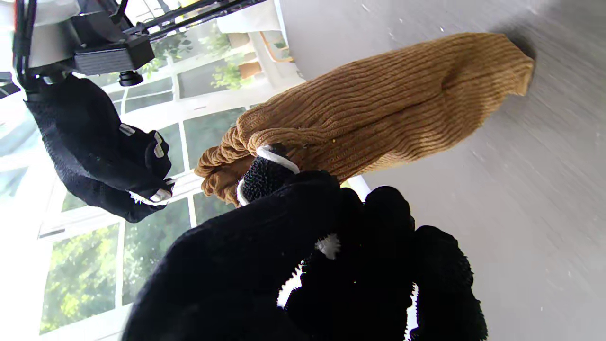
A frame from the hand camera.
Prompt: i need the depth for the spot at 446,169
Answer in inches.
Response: About 11.9 inches.

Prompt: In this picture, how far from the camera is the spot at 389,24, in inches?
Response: Close to 12.0 inches.

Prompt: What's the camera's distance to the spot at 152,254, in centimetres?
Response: The depth is 58.1 centimetres.

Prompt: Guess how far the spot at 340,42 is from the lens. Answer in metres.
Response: The depth is 0.467 metres.

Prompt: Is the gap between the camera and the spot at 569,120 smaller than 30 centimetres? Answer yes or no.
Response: Yes

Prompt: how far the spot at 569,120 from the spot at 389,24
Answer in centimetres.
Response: Roughly 21.6 centimetres.

